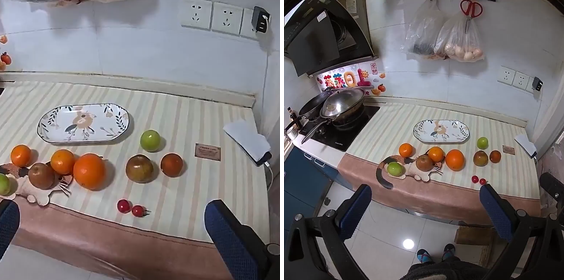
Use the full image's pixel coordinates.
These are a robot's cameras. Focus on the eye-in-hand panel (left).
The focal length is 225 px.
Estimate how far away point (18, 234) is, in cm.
50.6
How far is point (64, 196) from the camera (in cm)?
51.7
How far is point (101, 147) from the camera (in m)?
0.612
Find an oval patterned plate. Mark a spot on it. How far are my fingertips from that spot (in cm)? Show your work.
Where the fingertips would meet: pixel (113, 199), depth ≈ 12.9 cm
Oval patterned plate: pixel (48, 123), depth ≈ 68.5 cm
Forward = object depth - fingertip depth = 68.5 - 12.9 = 55.6 cm
Right of the fingertips ≈ -19.9 cm
Down from the fingertips ≈ -8.1 cm
Distance = sqrt(forward^2 + right^2 + down^2) = sqrt(55.6^2 + (-19.9)^2 + (-8.1)^2) = 59.6 cm
